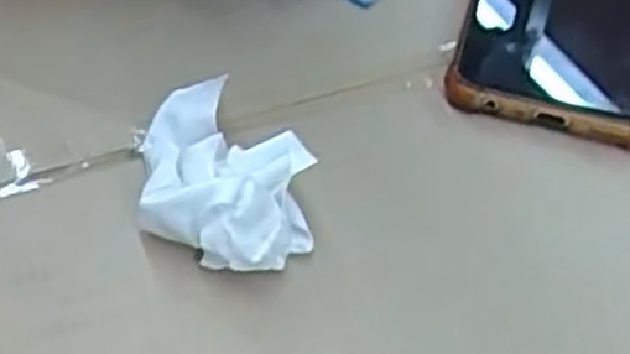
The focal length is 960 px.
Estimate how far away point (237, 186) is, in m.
0.29
